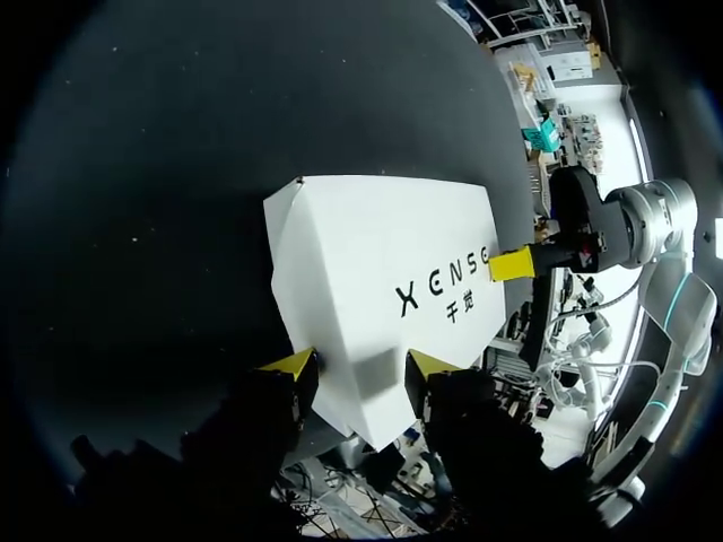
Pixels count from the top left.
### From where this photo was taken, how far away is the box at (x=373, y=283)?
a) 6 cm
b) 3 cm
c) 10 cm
c) 10 cm

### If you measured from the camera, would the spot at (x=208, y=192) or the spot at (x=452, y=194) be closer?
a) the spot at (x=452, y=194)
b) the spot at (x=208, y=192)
b) the spot at (x=208, y=192)

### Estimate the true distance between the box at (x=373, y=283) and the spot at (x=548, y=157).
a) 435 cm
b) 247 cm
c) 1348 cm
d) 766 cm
a) 435 cm

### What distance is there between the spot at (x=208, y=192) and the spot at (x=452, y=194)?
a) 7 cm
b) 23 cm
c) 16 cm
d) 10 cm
c) 16 cm

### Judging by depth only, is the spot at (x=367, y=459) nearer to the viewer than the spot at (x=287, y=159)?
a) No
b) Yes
a) No

